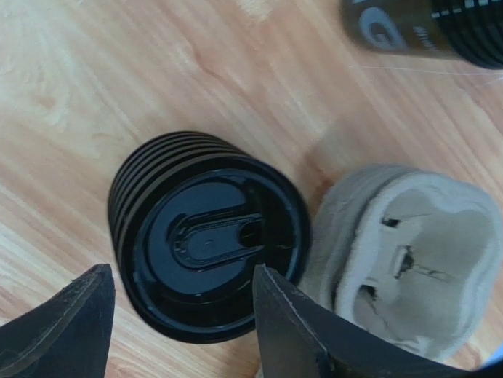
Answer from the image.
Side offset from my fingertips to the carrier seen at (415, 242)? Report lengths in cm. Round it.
right: 14 centimeters
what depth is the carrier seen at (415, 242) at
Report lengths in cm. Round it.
29 centimeters
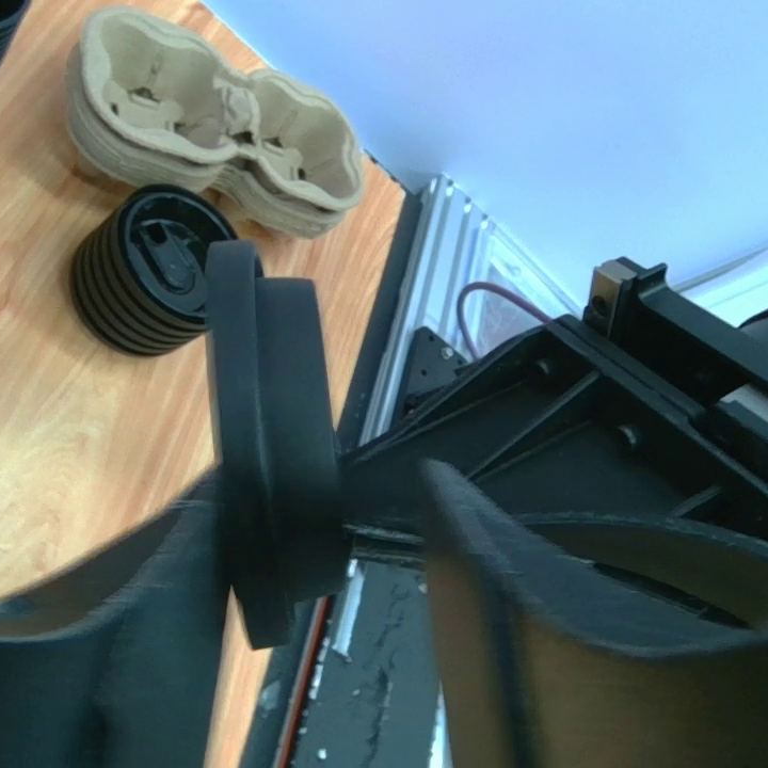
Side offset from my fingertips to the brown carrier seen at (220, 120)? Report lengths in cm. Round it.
left: 8 centimeters
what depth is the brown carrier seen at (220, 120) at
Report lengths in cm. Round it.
46 centimeters
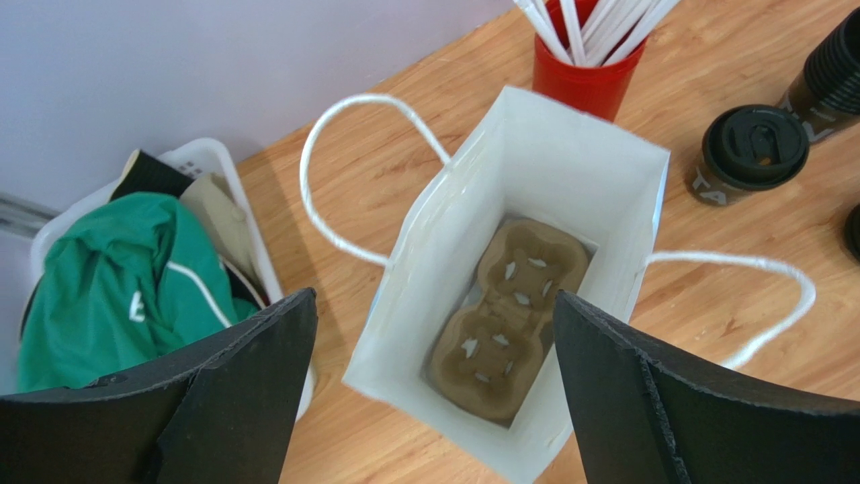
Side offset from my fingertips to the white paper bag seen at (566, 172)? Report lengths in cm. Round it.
right: 10 centimeters
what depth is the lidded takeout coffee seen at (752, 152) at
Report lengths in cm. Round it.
41 centimeters
